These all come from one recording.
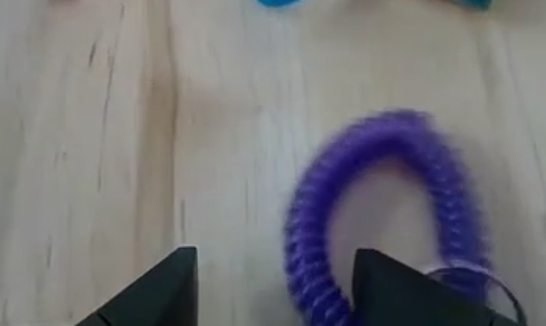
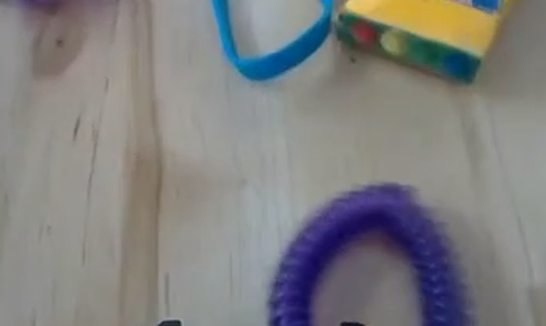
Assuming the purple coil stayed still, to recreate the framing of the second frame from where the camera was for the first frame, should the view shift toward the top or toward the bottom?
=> Toward the top
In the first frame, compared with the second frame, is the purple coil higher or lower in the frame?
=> Higher
